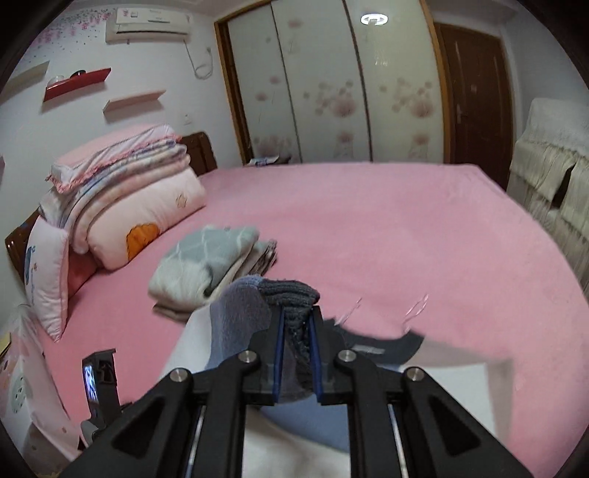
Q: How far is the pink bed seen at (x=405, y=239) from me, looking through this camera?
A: ~53.9 cm.
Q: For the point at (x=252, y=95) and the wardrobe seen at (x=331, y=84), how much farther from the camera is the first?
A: ~32.3 cm.
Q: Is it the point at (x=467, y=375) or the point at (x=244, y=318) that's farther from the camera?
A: The point at (x=467, y=375).
